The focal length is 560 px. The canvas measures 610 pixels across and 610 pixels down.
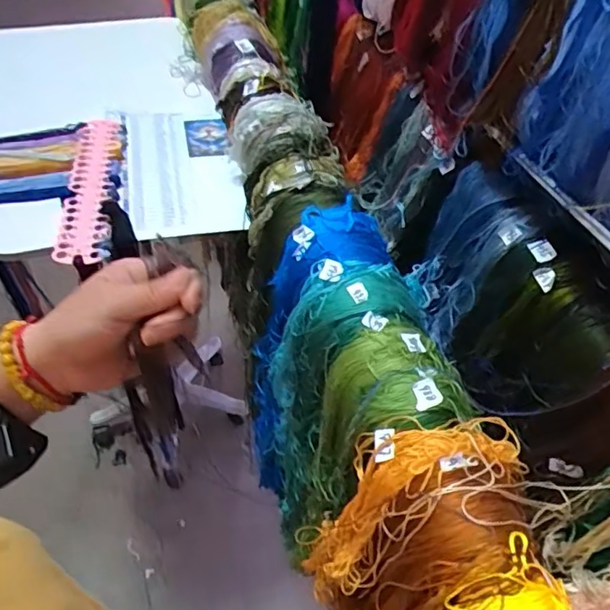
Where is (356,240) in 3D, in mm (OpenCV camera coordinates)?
(52, -65, 566)

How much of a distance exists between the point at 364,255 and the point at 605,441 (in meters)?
0.263

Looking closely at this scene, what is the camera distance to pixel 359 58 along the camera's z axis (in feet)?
2.456

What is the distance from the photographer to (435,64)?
1.969 feet

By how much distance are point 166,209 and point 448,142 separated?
37.1cm

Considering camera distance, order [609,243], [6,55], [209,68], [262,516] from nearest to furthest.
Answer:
[609,243]
[209,68]
[6,55]
[262,516]

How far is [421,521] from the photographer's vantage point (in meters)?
0.400

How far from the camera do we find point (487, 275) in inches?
22.55

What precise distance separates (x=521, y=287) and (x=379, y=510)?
24.1 centimetres

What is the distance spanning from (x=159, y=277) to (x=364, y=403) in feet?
0.646

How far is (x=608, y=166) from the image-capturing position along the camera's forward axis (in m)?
0.406

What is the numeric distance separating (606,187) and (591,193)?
0.013 meters

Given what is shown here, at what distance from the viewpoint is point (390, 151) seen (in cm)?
71.2

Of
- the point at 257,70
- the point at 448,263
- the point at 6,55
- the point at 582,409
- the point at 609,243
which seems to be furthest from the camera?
the point at 6,55

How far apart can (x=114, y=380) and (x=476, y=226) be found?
386 millimetres

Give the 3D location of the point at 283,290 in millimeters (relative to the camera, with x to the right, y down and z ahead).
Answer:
(-23, -15, 605)

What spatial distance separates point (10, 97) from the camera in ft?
3.317

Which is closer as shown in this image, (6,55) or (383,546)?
(383,546)

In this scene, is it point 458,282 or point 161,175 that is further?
point 161,175

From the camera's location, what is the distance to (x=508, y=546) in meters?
0.370

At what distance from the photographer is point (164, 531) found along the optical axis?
53.66 inches

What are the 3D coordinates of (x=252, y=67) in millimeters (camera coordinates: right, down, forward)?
(-71, -323, 761)

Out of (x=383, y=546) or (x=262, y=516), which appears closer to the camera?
(x=383, y=546)
